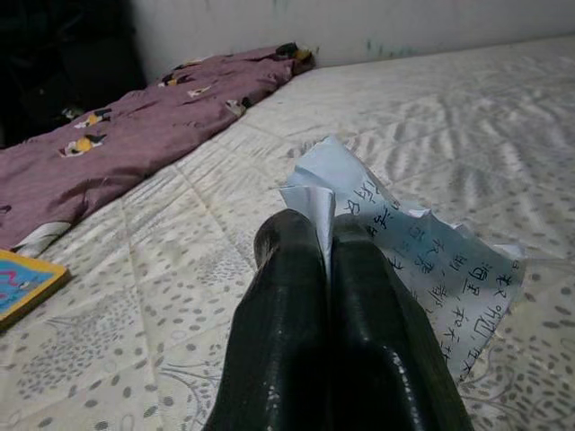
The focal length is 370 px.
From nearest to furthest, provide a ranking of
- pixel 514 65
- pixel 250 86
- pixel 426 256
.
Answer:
pixel 426 256 < pixel 514 65 < pixel 250 86

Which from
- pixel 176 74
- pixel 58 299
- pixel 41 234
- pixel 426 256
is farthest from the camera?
pixel 176 74

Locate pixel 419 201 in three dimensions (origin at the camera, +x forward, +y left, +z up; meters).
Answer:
(0.392, -0.142, 0.011)

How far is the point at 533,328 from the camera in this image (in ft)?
0.748

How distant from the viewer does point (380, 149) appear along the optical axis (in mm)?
542

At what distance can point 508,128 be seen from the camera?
530 millimetres

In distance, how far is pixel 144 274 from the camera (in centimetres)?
36.1

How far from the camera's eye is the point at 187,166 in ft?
2.077

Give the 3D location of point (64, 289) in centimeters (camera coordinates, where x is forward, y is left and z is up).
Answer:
(36.6, 22.1, -7.7)

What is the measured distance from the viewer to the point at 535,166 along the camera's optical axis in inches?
16.34

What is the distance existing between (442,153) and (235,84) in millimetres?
774

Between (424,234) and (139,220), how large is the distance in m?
0.435

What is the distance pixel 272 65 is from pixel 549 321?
1.173m

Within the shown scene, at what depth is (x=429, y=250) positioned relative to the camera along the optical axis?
0.103 meters

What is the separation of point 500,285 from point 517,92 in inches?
28.39

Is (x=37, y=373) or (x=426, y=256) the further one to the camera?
(x=37, y=373)

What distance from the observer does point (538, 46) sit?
992 millimetres

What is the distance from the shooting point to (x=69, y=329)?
309 millimetres

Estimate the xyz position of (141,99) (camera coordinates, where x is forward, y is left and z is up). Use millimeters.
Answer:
(1221, 480, 375)

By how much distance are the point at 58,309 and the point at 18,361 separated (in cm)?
5.7

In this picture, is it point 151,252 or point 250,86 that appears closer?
point 151,252

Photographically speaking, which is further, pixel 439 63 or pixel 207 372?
pixel 439 63

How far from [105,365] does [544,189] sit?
16.76 inches
